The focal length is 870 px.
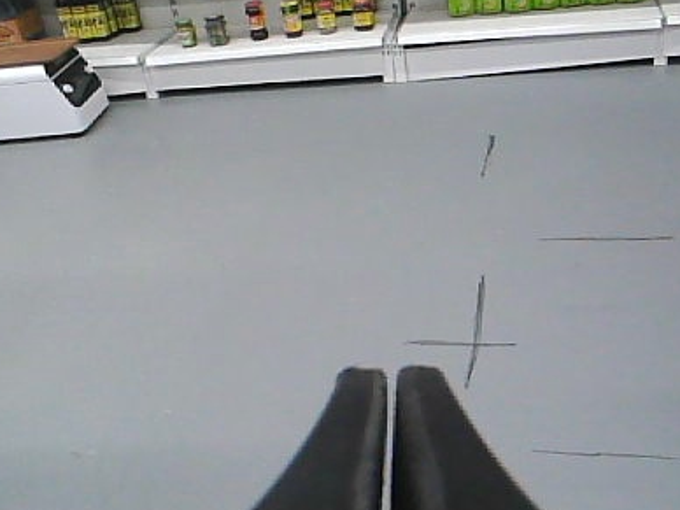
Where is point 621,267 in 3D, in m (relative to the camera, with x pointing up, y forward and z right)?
(-0.027, 1.845, 0.604)

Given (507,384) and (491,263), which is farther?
(491,263)

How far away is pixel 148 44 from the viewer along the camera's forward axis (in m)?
3.407

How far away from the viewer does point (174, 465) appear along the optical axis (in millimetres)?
1521

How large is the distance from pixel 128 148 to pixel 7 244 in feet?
2.074

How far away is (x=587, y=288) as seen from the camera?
179.9 cm

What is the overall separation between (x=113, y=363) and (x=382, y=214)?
77.2 centimetres

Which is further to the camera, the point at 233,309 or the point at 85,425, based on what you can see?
the point at 233,309

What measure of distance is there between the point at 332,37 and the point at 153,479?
205.1 cm

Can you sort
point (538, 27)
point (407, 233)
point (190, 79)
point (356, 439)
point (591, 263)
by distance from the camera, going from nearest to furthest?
point (356, 439) < point (591, 263) < point (407, 233) < point (538, 27) < point (190, 79)

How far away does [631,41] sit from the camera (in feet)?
9.456

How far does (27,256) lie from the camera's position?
2.296 metres

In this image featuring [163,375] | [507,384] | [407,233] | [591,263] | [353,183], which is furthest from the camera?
[353,183]

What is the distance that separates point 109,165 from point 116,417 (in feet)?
4.303

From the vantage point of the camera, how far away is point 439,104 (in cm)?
285.9

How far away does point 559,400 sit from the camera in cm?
151.5

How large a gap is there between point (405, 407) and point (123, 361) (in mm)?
1774

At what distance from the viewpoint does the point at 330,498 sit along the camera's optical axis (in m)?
0.084

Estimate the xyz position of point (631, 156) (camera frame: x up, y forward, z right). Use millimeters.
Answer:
(265, 2311, 790)

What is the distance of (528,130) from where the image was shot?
2.559m

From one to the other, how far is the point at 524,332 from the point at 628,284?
269 millimetres

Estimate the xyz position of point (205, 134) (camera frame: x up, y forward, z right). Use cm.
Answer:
(40.2, 290.2, -44.6)

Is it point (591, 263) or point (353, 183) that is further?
point (353, 183)
